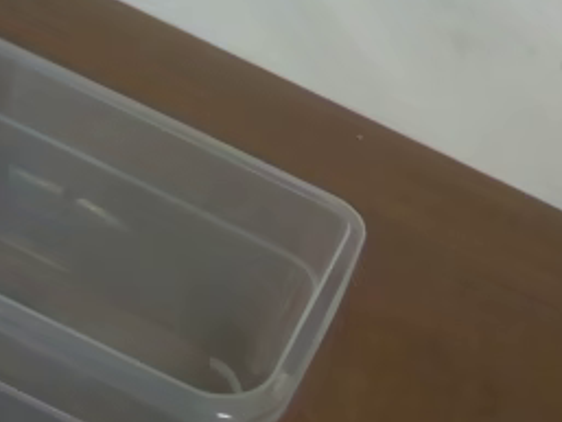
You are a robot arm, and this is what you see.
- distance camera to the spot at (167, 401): 19 cm
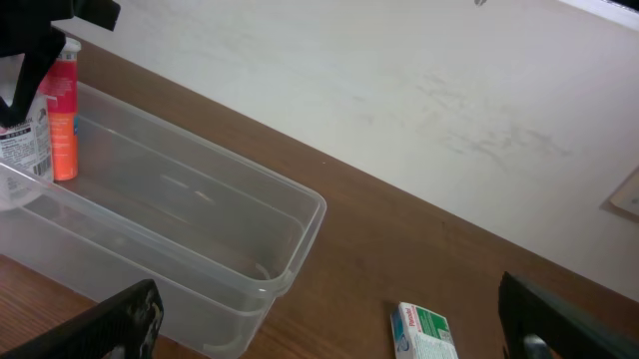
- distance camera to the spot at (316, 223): 25 cm
